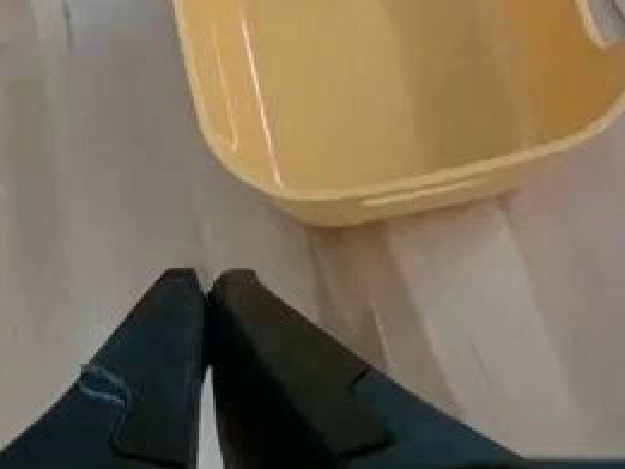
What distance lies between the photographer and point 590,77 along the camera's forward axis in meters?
0.211

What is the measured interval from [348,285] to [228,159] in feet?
0.223

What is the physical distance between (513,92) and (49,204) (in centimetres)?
15.1

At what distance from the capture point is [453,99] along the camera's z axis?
0.251 meters

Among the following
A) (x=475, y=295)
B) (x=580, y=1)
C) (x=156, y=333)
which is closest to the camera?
(x=156, y=333)

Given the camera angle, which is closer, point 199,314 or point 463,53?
point 199,314

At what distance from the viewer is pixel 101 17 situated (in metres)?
0.273

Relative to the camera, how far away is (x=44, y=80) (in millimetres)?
268

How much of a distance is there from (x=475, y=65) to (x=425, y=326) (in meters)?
0.082

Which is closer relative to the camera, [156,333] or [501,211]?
[156,333]

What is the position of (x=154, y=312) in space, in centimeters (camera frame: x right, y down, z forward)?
(-1.8, 0.9, 8.9)

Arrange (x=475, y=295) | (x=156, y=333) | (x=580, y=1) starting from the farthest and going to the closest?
(x=475, y=295), (x=580, y=1), (x=156, y=333)

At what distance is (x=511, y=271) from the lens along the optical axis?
0.240 m

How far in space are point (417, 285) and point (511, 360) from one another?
3.1cm

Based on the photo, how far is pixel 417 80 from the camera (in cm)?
25.4

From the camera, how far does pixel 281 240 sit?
0.247 m

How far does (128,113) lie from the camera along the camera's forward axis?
26.2cm

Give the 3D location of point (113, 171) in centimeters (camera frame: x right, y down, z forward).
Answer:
(-6.7, -2.1, 25.7)

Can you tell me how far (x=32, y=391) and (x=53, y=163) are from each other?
0.252 feet

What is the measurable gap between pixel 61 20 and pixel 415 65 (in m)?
0.128

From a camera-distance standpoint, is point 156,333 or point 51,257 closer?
point 156,333

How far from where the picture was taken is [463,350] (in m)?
0.235

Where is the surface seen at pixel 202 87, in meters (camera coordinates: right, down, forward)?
(-0.029, -0.038, 0.200)
